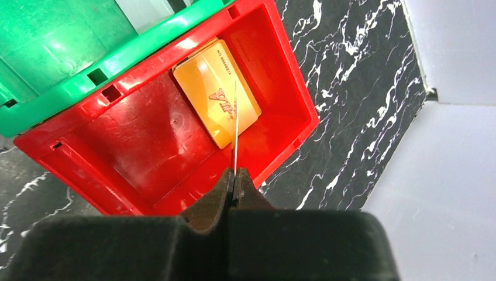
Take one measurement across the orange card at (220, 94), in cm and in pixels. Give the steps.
Actual size ≈ 5.7 cm
Edges: (194, 110), (244, 80)
Size in the image = √((244 − 194)² + (110 − 80)²) = 58 px
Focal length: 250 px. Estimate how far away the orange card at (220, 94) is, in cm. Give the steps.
Distance from the camera = focal length × actual size ÷ size in the image = 250 × 5.7 ÷ 58 = 24.6 cm
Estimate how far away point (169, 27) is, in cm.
13.6
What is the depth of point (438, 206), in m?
0.42
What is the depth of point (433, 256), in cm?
37.8
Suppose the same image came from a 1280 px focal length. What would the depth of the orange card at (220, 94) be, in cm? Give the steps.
Distance from the camera = focal length × actual size ÷ size in the image = 1280 × 5.7 ÷ 58 = 125.8 cm
